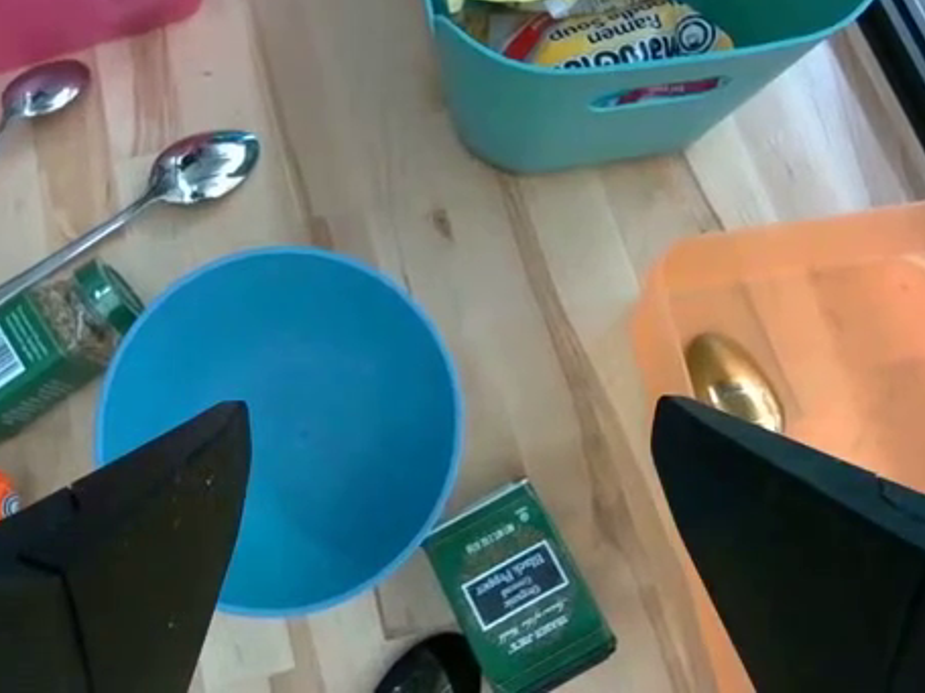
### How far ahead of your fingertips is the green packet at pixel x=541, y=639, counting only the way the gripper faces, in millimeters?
124 millimeters.

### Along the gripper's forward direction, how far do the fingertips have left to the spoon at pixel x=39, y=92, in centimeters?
30.4 centimeters.

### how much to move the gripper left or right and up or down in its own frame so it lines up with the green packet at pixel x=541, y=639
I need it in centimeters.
Right by 4.8 centimeters, down by 17.2 centimeters.

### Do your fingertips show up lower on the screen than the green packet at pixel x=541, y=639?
No.

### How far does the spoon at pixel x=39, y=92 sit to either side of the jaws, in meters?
Left by 0.221 meters.

